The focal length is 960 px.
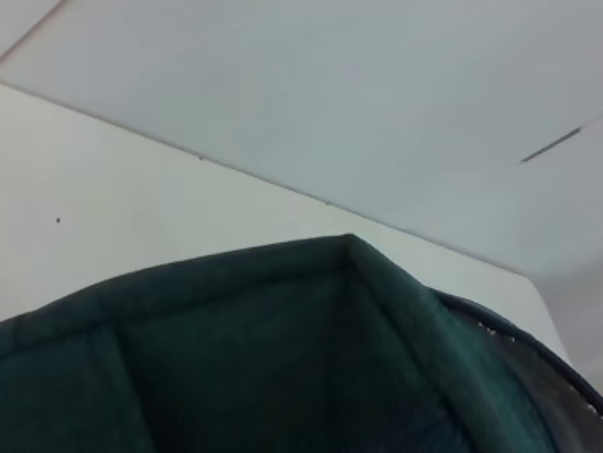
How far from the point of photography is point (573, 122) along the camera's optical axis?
0.64 m

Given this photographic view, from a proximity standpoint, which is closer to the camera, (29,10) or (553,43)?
(29,10)

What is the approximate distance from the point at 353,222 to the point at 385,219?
0.127 feet

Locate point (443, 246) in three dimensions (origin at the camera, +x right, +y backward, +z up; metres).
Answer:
(0.113, -0.775, -0.016)

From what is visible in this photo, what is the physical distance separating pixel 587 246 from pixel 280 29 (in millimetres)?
505

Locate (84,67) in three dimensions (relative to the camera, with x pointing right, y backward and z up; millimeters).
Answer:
(-99, -443, 73)

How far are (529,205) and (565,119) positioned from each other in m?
0.13

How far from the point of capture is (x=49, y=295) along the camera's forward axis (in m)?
0.40

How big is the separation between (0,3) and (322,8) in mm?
146

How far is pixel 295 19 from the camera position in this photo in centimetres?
45.6

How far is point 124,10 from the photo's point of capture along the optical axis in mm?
416

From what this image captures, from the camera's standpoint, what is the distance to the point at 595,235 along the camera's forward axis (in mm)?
854

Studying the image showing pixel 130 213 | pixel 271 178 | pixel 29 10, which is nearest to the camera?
pixel 29 10

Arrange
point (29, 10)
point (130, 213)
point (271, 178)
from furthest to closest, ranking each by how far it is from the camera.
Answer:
point (271, 178) → point (130, 213) → point (29, 10)

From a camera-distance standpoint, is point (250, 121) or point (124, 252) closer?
point (124, 252)

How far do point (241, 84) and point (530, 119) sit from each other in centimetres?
21.4

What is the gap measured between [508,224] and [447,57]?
277 mm

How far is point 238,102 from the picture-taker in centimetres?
50.4

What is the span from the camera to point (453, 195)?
0.69m

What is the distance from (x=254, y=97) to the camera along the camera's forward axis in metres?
0.50

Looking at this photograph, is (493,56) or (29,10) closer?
(29,10)

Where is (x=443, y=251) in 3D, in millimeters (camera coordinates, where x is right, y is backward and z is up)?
(113, -774, -20)

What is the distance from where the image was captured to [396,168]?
0.62 m
